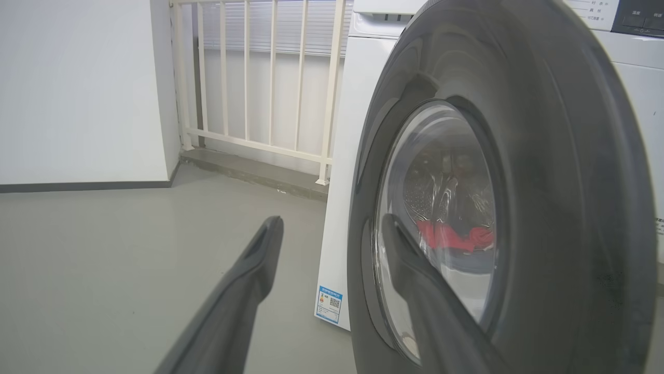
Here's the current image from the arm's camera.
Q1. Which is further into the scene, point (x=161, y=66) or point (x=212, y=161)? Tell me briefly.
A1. My answer is point (x=212, y=161).

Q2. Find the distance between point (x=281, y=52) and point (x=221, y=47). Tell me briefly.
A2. They're about 0.36 meters apart.

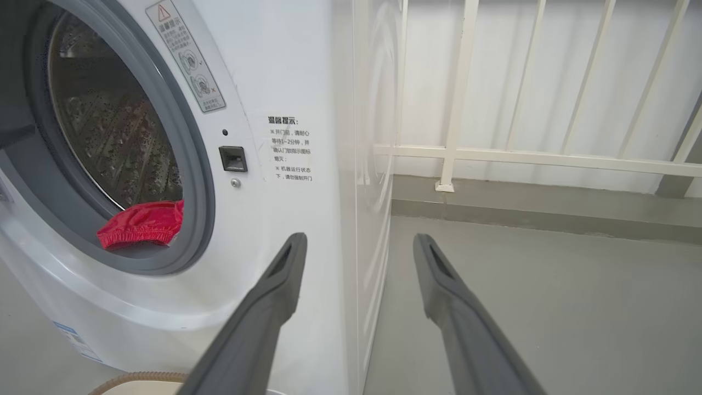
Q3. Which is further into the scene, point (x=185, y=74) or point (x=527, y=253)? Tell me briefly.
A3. My answer is point (x=527, y=253).

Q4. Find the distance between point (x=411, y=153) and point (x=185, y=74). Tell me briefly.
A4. They're about 0.81 meters apart.

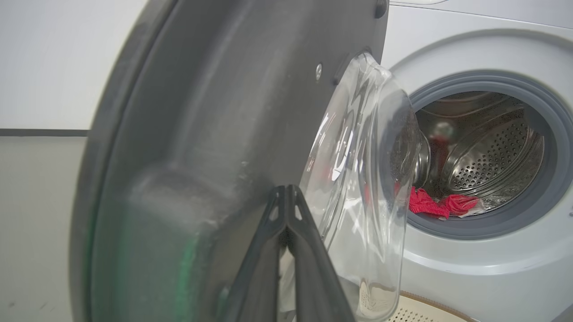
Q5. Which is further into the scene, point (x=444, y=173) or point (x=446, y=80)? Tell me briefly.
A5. My answer is point (x=444, y=173).

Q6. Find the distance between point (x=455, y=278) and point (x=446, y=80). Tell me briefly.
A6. They're about 0.41 meters apart.

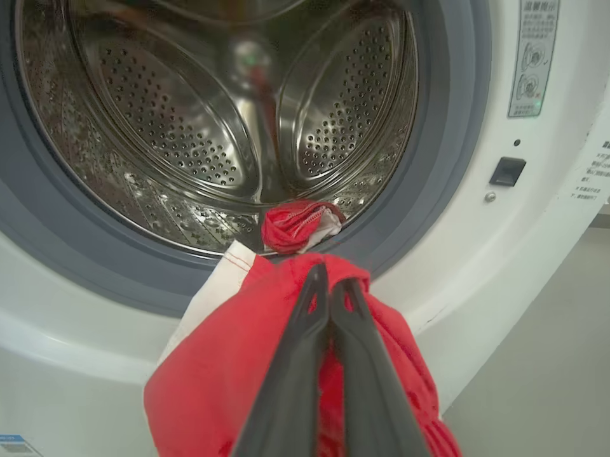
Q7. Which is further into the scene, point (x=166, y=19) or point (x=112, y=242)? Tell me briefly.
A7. My answer is point (x=166, y=19).

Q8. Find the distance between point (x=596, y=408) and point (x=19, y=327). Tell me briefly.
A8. They're about 0.86 meters apart.

